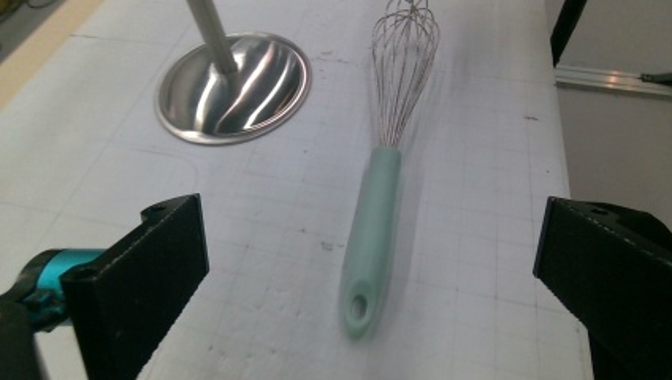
Using a heat-style depth colormap where near is light and far is dark, would the pale teal handle seen at [371, 233] or the whisk seen at [404, 43] be the lighter patch? Answer the whisk seen at [404, 43] or the pale teal handle seen at [371, 233].
=> The pale teal handle
Scanning this photo from bottom to top, which do you reach first, the pale teal handle seen at [371, 233] or the whisk seen at [404, 43]?
=> The pale teal handle
